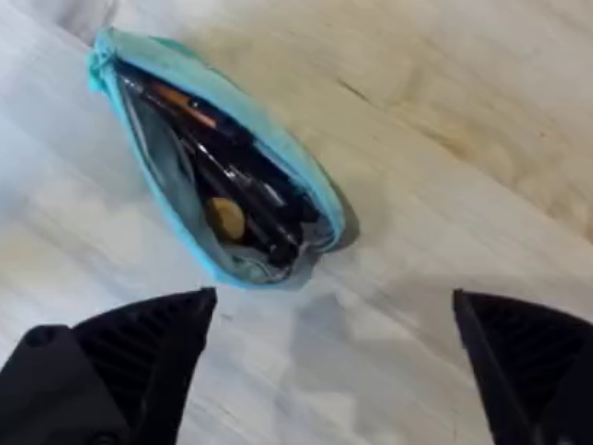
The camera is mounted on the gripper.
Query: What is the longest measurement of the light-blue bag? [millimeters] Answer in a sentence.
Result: Lengthwise, the light-blue bag comes in at around 222 mm.
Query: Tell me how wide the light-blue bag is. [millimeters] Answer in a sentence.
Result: The light-blue bag has a width of 89 mm.
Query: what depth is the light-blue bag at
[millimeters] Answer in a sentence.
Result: Looking through the camera, the light-blue bag is about 371 mm away.
